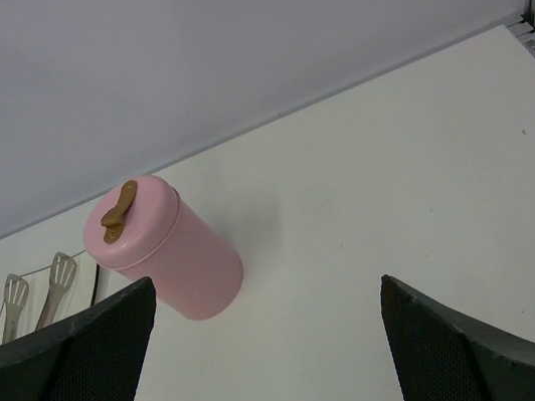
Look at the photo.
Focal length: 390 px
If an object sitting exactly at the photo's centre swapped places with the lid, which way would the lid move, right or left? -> Right
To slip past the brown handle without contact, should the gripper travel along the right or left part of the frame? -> Right
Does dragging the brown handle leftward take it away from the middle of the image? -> Yes
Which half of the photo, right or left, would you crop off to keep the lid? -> Right
